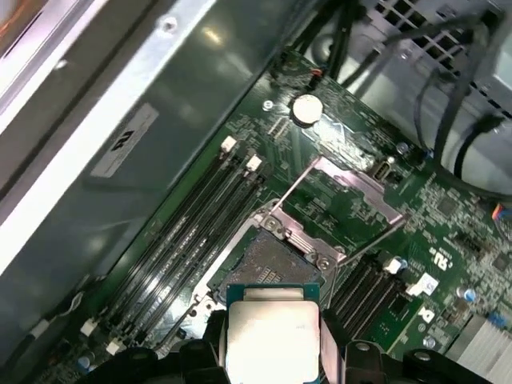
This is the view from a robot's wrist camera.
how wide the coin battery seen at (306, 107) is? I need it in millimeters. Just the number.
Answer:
23
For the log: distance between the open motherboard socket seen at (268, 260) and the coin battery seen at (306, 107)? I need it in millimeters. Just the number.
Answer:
109
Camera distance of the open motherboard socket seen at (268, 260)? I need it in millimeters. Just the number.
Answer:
220
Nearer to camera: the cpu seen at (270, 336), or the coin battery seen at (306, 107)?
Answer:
cpu
